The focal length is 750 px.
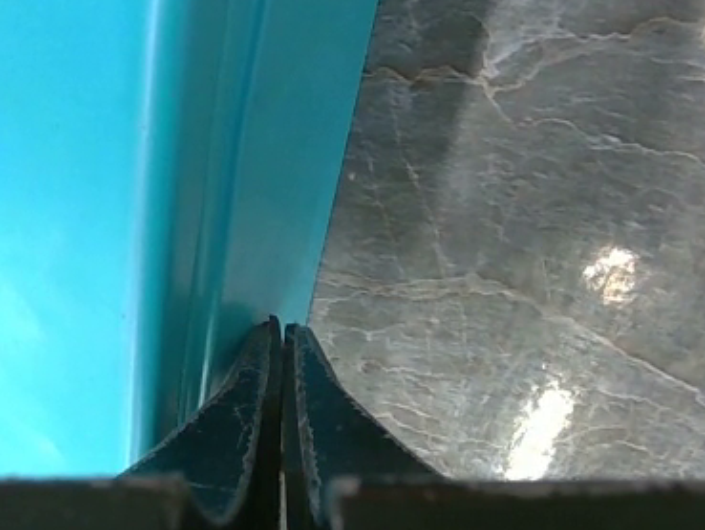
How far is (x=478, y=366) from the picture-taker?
0.17 m

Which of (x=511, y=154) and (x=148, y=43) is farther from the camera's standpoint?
(x=511, y=154)

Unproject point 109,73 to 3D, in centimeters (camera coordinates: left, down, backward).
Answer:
(3.0, -2.4, -8.9)

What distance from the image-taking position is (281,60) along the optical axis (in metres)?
0.11

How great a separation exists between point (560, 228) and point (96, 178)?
0.300 feet

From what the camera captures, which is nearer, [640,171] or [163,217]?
[163,217]

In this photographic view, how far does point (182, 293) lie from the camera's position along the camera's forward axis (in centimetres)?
11.2

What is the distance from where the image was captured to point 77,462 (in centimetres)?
13.5

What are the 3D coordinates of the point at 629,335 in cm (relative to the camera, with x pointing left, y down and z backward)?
(-5.6, 1.4, -15.7)

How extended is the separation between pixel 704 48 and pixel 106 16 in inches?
3.81

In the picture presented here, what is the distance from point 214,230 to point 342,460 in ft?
0.15

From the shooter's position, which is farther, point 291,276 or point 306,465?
point 291,276

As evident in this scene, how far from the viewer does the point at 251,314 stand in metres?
0.14

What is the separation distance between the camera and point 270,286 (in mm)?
145

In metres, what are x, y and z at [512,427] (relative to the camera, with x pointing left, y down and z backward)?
(-0.037, 0.038, -0.178)

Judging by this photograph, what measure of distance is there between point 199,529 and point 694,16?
4.70 inches

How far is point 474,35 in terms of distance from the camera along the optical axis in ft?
0.45

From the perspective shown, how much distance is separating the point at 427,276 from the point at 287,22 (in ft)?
0.24

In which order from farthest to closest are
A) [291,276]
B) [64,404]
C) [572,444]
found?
1. [572,444]
2. [291,276]
3. [64,404]

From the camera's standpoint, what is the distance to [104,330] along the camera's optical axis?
0.372 ft

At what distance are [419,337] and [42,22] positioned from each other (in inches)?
4.37

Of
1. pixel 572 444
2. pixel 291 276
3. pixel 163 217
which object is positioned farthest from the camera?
pixel 572 444

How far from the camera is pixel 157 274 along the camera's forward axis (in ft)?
0.35
